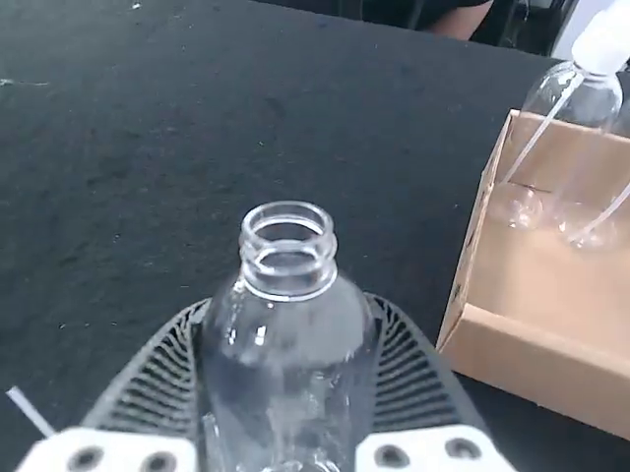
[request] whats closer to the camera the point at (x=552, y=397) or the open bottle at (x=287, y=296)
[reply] open bottle at (x=287, y=296)
